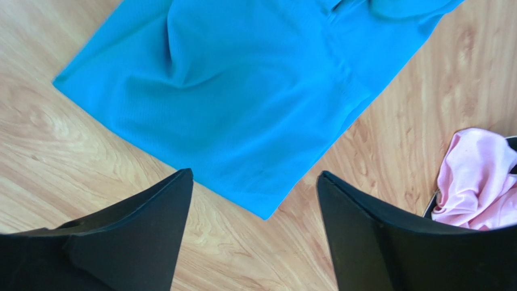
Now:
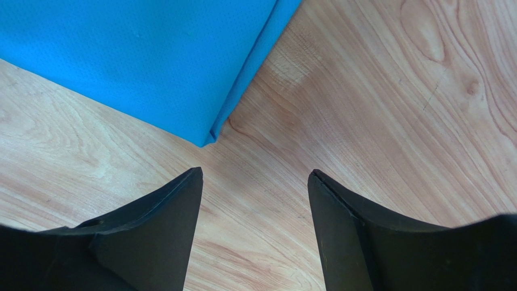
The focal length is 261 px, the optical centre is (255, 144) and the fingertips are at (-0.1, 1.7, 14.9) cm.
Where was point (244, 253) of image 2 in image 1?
[259, 280]
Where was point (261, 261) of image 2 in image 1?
[267, 284]
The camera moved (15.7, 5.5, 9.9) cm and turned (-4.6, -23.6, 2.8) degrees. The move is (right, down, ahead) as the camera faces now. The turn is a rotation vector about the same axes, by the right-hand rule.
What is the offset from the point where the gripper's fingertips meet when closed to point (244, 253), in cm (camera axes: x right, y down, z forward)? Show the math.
In image 1: (259, 280)
Lens distortion: small
Corrected for the turn = (259, 280) rotated by (4.6, 23.6, -2.8) degrees = (378, 263)
Disparity in x = 378 − 244 = 134 px
Pixels from centre = 378 − 255 = 123 px
Depth = (focal length × move right − pixels from centre × move ahead) ÷ disparity = (261 × 15.7 − 123 × 9.9) ÷ 134 = (4097.7 − 1217.7) ÷ 134 = 2880 ÷ 134 = 21.5 cm
Right of the camera = (x − centre x) × depth ÷ focal length = (244 − 255) × 21.5 ÷ 261 = -0.9 cm
Down from the camera = (y − centre y) × depth ÷ focal length = (253 − 144) × 21.5 ÷ 261 = 9.0 cm
From the fingertips = (right, down, depth) − fingertips = (-0.9, 9.0, 21.5) − (-0.1, 1.7, 14.9) = (-0.8, 7.3, 6.6) cm
Between the fingers? no
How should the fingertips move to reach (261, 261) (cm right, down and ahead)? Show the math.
In image 1: (267, 284)
Lens distortion: small
Corrected for the turn = (267, 284) rotated by (4.6, 23.6, -2.8) degrees = (388, 269)
Disparity in x = 388 − 261 = 127 px
Pixels from centre = 388 − 255 = 133 px
Depth = (focal length × move right − pixels from centre × move ahead) ÷ disparity = (261 × 15.7 − 133 × 9.9) ÷ 127 = (4097.7 − 1316.7) ÷ 127 = 2781 ÷ 127 = 21.9 cm
Right of the camera = (x − centre x) × depth ÷ focal length = (261 − 255) × 21.9 ÷ 261 = 0.5 cm
Down from the camera = (y − centre y) × depth ÷ focal length = (261 − 144) × 21.9 ÷ 261 = 9.8 cm
From the fingertips = (right, down, depth) − fingertips = (0.5, 9.8, 21.9) − (-0.1, 1.7, 14.9) = (0.6, 8.1, 7.0) cm
Between the fingers? no
